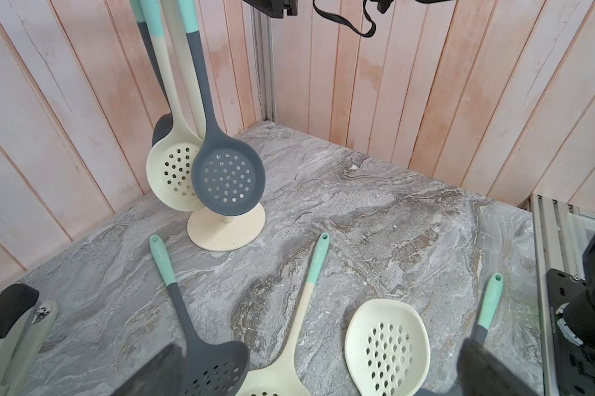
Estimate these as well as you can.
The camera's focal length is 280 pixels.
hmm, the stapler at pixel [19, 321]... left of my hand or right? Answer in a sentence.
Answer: To reach the stapler at pixel [19, 321], the hand has to go left.
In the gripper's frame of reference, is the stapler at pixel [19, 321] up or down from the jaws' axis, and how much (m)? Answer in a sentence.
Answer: The up/down offset of the stapler at pixel [19, 321] from the tool axis, in the gripper frame, is 0.184 m down.
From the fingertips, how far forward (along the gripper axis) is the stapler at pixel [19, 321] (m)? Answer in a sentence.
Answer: The forward distance from the fingertips along the gripper's axis to the stapler at pixel [19, 321] is 0.167 m.
